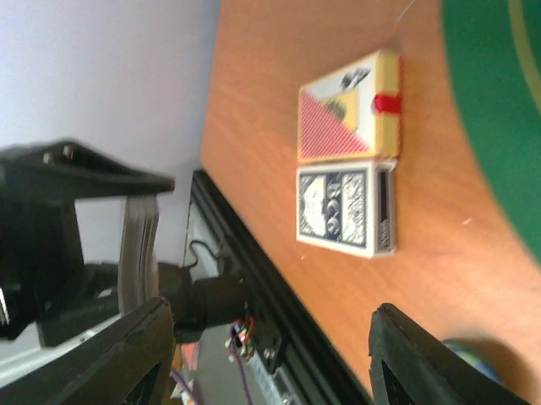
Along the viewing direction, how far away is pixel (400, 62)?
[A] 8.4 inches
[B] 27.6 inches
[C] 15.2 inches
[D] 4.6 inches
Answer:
[A] 8.4 inches
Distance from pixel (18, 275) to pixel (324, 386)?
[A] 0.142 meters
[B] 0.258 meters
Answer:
[B] 0.258 meters
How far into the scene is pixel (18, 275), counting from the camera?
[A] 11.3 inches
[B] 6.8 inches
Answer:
[B] 6.8 inches
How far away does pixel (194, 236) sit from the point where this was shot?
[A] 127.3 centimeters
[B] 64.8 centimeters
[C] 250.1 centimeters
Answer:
[B] 64.8 centimeters
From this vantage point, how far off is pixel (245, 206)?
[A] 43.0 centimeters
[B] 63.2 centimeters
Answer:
[A] 43.0 centimeters
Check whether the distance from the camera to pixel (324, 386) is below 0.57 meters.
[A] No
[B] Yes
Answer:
[B] Yes
